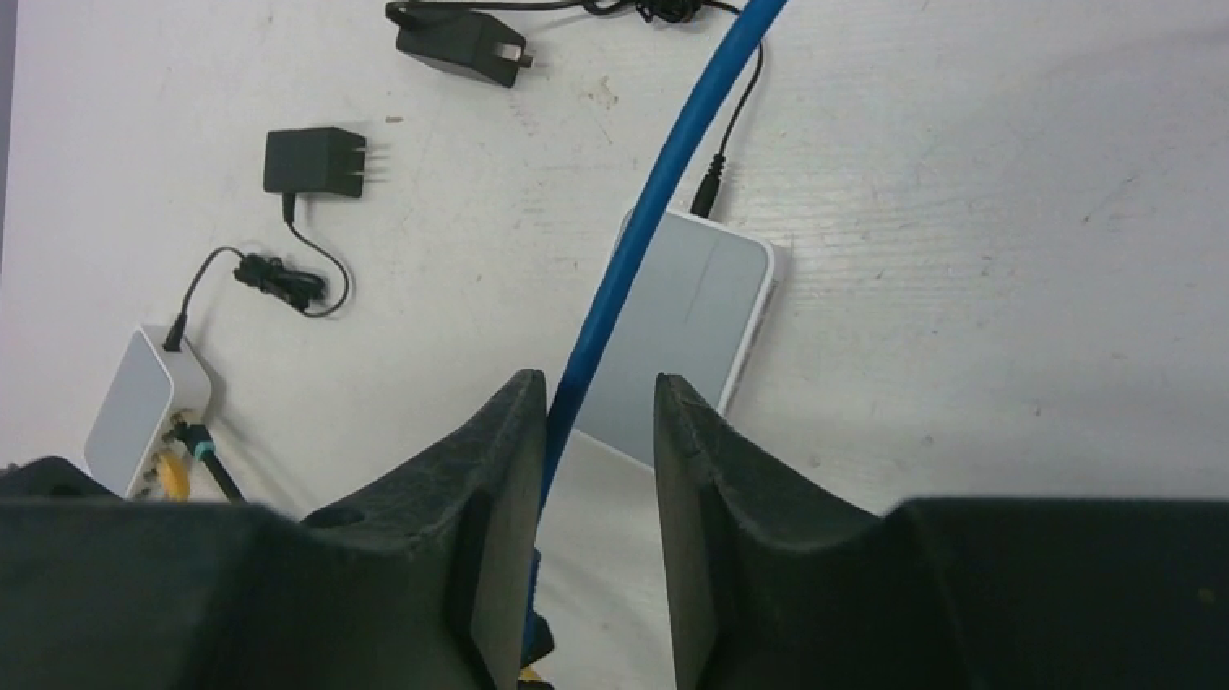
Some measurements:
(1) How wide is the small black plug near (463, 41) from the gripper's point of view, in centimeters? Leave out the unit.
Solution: 2.8
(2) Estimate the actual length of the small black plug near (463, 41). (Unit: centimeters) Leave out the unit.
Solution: 6.5
